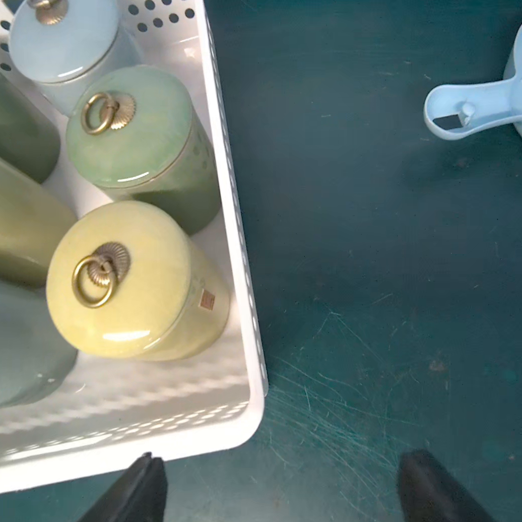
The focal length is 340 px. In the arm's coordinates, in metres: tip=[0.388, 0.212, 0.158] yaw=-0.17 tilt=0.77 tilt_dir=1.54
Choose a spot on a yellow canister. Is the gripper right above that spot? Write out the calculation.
Yellow canister: pixel (120, 282)
Going straight down, the gripper lands at: (301, 435)
Error right in the picture ≈ -0.088 m
Error up in the picture ≈ 0.075 m
Picture right, in the arm's axes = (cos(yaw), sin(yaw)) = (cos(-0.17), sin(-0.17)) = (0.986, -0.169)
Picture up, in the arm's axes = (-sin(yaw), cos(yaw)) = (0.169, 0.986)
Move = error right × picture right + error up × picture up = -0.088 × (0.986, -0.169) + 0.075 × (0.169, 0.986) = (-0.074, 0.089) m
Target = tip + move = (0.388, 0.212) + (-0.074, 0.089) = (0.314, 0.301) m
Length of the move = √((-0.074)² + 0.089²) = 0.116 m
Lined up (within 0.02 m)? 0.116 ≥ 0.02, so no
